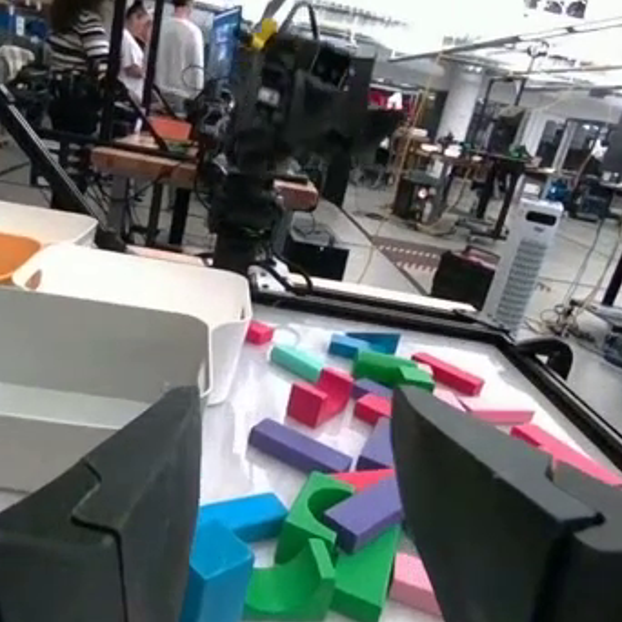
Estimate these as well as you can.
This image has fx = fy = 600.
1. To carry something from the green block seen at x=364, y=570 over to the blue block seen at x=222, y=555, which direction in the camera image does the arm travel, right or left?
Left.
2. Seen by the camera, which item is not farther right, the green block seen at x=364, y=570 or the blue block seen at x=222, y=555?
The blue block.
